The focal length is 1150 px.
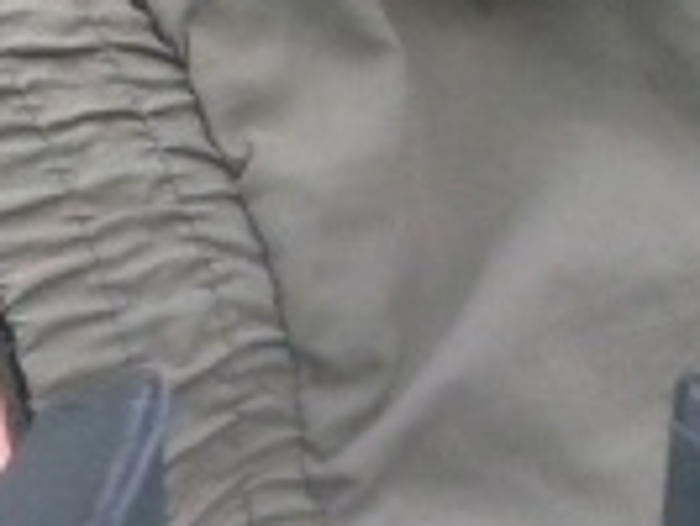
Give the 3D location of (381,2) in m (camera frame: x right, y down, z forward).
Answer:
(0.005, -0.045, 0.207)

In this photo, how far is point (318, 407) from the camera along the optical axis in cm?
18.8

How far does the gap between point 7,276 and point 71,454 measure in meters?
0.077

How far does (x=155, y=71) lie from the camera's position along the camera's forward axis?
0.188 meters

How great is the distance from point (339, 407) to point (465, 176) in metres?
0.050

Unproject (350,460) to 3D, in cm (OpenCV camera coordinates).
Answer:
(0.0, 3.3, 18.8)

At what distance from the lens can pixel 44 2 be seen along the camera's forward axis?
18.3cm

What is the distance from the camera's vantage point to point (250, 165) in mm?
190

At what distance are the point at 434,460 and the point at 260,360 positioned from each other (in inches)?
1.37

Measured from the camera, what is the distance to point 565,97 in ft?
0.712

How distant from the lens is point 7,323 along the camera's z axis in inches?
6.21

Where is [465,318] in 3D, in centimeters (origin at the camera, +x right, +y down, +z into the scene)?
(2.0, 1.0, 20.1)

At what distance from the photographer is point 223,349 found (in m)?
0.177

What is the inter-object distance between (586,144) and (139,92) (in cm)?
8.2

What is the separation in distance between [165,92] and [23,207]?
0.035 meters

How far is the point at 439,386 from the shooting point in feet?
0.636

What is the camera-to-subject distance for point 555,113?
8.52 inches
